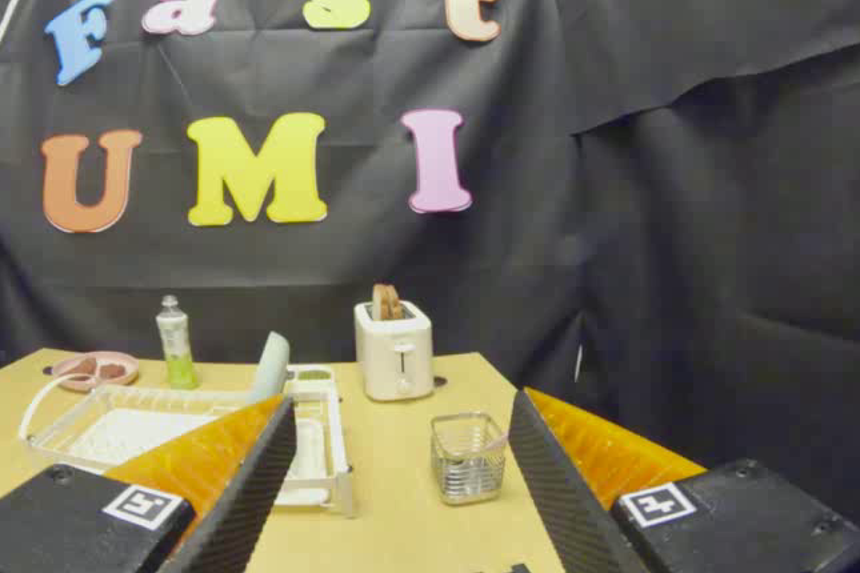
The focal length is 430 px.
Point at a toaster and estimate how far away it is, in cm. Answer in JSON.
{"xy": [395, 348], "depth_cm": 71.8}
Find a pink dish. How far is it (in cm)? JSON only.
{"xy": [96, 369], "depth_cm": 71.9}
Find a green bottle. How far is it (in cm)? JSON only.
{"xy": [176, 345], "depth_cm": 73.1}
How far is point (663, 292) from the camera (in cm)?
80.8
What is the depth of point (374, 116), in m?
1.10
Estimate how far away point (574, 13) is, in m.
1.06
